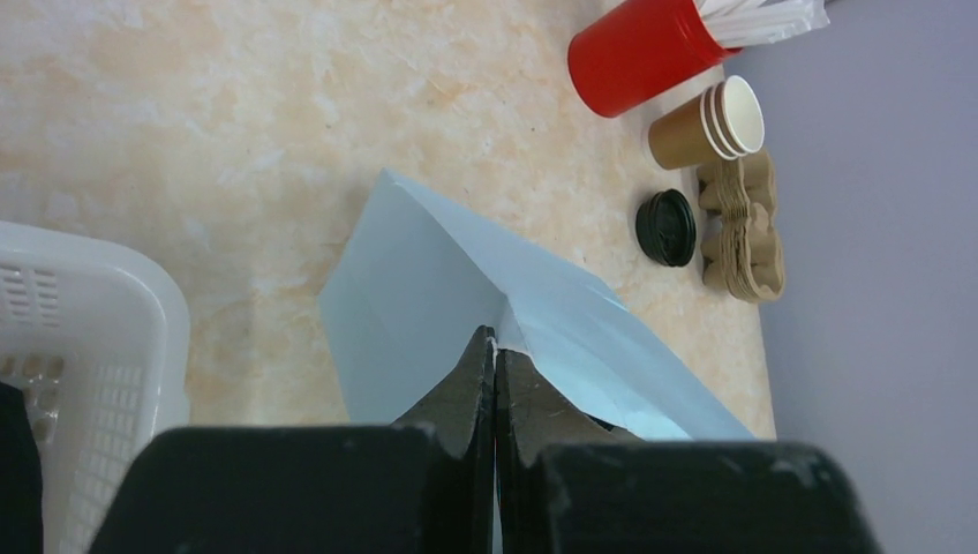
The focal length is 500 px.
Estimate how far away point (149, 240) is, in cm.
30.0
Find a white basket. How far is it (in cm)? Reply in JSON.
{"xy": [92, 306], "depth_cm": 22.6}
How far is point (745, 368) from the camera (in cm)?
70.7
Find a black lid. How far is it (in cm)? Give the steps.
Location: (663, 219)
Edge pixels: (666, 191), (666, 264)
Size in pixels = 264 - 191 = 73 px
Actual size ≈ 9.1 cm
Distance from the camera = focal length · actual size / size in pixels = 500 · 9.1 / 73 = 62.3 cm
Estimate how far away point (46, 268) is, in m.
0.196
